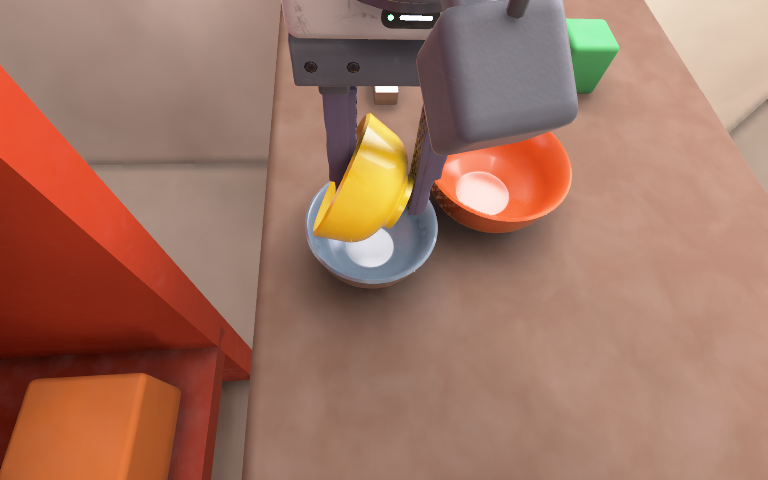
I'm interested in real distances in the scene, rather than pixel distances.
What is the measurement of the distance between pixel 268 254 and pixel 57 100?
1.16 meters

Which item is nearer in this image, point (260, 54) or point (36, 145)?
point (36, 145)

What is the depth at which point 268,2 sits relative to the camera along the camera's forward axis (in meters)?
0.91

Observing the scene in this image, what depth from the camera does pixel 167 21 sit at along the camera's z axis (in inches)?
36.81

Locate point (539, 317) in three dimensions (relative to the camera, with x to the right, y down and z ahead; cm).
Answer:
(12.5, 6.2, 32.7)

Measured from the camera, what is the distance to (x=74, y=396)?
0.57 m

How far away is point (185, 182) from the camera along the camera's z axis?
1.32m

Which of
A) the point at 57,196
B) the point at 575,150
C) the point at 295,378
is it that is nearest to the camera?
the point at 295,378

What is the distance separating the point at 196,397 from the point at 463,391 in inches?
23.33

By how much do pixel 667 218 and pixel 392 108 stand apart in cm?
28.7

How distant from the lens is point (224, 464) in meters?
0.95

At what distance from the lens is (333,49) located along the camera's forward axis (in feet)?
0.46

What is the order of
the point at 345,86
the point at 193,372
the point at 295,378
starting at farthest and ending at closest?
1. the point at 193,372
2. the point at 295,378
3. the point at 345,86

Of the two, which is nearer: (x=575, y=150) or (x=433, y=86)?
(x=433, y=86)

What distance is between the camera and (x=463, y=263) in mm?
346

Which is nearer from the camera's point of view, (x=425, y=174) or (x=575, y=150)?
(x=425, y=174)

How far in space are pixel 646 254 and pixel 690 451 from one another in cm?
15.7

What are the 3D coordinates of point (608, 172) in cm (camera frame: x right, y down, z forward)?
(22.3, -6.7, 40.6)

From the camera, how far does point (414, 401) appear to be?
0.29 m

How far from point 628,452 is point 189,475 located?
65.4cm

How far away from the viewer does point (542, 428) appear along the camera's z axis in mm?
287

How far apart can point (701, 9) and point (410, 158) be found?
108.3 centimetres

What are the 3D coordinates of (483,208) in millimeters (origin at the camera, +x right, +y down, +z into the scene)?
(89, -28, 367)
